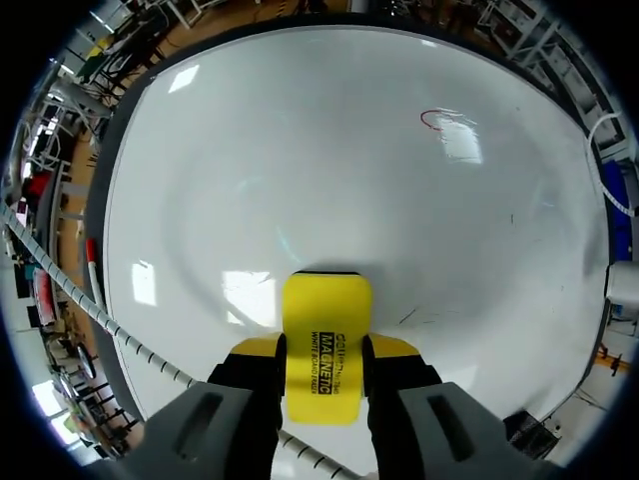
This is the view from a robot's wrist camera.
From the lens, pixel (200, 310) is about six inches away.
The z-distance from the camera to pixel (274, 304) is six inches.
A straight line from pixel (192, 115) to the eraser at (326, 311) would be nine inches long.
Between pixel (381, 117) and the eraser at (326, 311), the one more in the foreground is the eraser at (326, 311).
